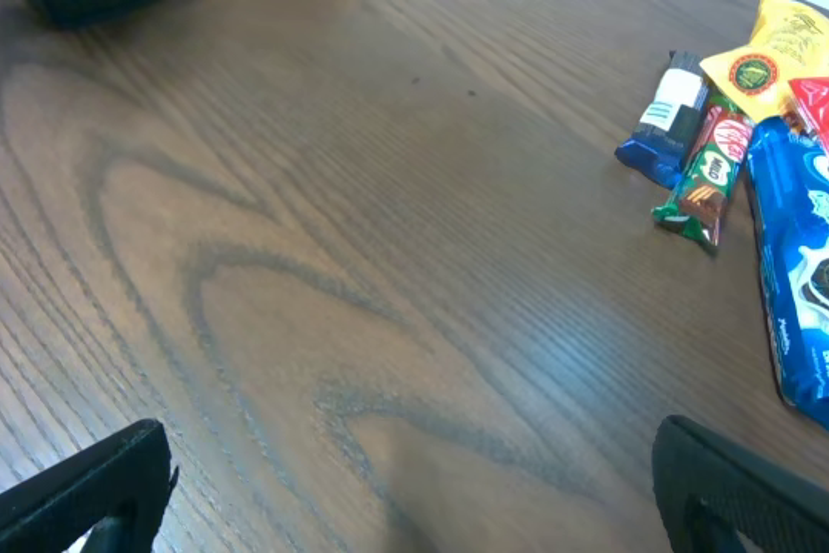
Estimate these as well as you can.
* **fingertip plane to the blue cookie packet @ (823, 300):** 5 inches.
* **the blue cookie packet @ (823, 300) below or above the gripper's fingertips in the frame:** Above.
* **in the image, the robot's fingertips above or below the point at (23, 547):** Above.
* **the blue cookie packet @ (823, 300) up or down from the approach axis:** Down.
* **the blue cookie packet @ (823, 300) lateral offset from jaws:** 7 inches right.
